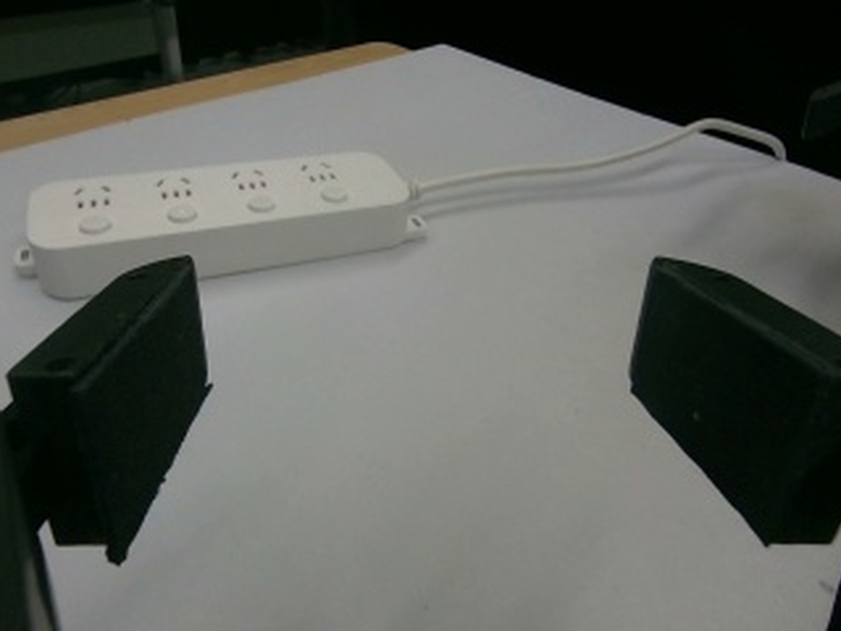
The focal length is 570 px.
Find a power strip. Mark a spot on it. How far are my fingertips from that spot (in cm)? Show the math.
Where the fingertips would meet: pixel (429, 325), depth ≈ 11.2 cm
Power strip: pixel (216, 216), depth ≈ 30.2 cm
Ahead = object depth - fingertip depth = 30.2 - 11.2 = 19.0 cm
Right of the fingertips ≈ -9.6 cm
Down from the fingertips ≈ -5.4 cm
Total distance = √(ahead² + right² + down²) = √(19.0² + (-9.6)² + (-5.4)²) = 22.0 cm
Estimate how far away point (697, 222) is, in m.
0.404
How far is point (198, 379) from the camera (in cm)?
10.2
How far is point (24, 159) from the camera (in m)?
0.394
